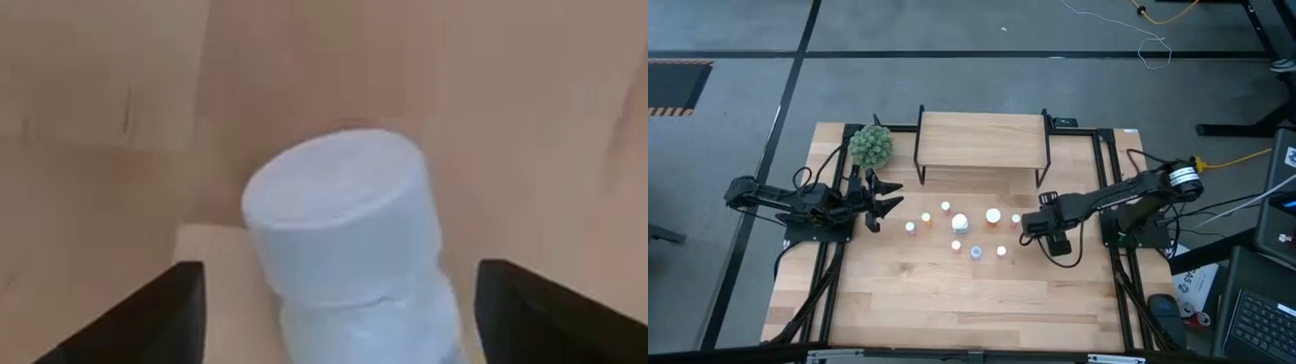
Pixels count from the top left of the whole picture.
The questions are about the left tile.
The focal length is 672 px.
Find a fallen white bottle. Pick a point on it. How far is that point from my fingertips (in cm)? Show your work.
Where the fingertips would meet: pixel (333, 306), depth ≈ 10.9 cm
Fallen white bottle: pixel (359, 322), depth ≈ 11.3 cm
Forward = object depth - fingertip depth = 11.3 - 10.9 = 0.4 cm
Right of the fingertips ≈ 0.5 cm
Down from the fingertips ≈ 0.3 cm
Distance = √(forward² + right² + down²) = √(0.4² + 0.5² + 0.3²) = 0.7 cm
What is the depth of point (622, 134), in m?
0.15
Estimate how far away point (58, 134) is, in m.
0.12
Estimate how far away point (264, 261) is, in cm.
11.8
